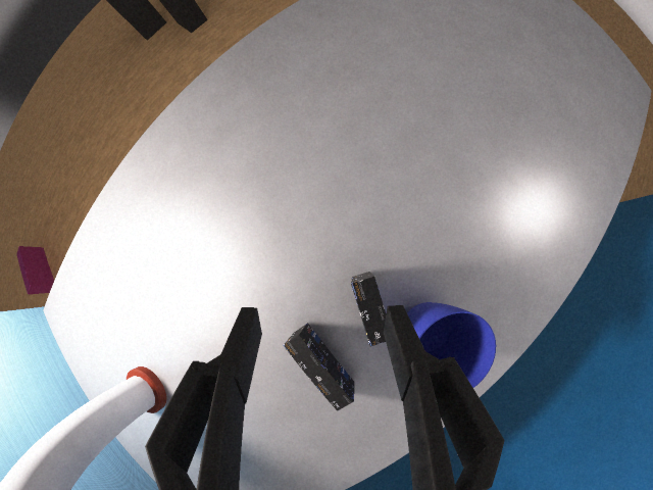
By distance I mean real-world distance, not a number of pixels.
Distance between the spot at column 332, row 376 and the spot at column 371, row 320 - 0.096 metres
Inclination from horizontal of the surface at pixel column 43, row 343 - 90 deg
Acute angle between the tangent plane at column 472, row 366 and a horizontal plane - 88 deg
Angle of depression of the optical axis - 83 deg
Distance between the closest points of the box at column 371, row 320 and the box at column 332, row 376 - 0.062 metres
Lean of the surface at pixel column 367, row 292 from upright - 90 deg
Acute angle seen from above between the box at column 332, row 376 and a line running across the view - 53 deg
